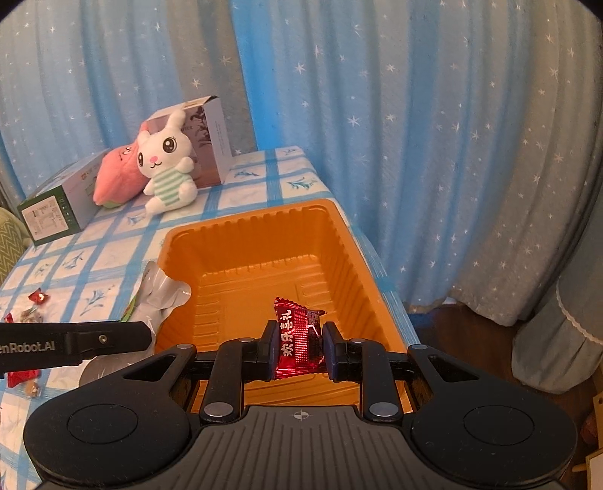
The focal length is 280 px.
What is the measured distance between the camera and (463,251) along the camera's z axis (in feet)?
3.004

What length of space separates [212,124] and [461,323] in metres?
1.214

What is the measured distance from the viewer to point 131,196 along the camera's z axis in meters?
0.579

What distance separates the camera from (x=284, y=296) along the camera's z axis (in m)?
0.323

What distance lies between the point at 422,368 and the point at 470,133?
0.822 meters

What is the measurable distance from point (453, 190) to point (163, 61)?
3.158ft

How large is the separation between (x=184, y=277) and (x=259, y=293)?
0.095 metres

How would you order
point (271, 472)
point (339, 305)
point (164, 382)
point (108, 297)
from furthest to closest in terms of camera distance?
point (108, 297) → point (339, 305) → point (164, 382) → point (271, 472)

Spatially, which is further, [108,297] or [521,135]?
[521,135]

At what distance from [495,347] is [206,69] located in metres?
1.445

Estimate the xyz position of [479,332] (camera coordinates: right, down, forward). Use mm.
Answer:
(799, 320, 1049)

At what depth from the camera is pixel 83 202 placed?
0.522 m

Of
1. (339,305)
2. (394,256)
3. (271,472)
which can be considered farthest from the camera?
(394,256)

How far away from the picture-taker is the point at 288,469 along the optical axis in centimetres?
4.0

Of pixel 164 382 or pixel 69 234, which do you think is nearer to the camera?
pixel 164 382

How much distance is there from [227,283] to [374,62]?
607mm

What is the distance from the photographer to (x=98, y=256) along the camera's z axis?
0.427m

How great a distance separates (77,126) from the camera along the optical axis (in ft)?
2.184

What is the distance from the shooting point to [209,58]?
1.771 ft

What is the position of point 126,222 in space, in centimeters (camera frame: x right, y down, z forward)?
(-36.7, -8.2, 51.1)

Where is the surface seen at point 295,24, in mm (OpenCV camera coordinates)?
(-13, -578, 510)

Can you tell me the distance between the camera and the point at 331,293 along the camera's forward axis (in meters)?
0.312
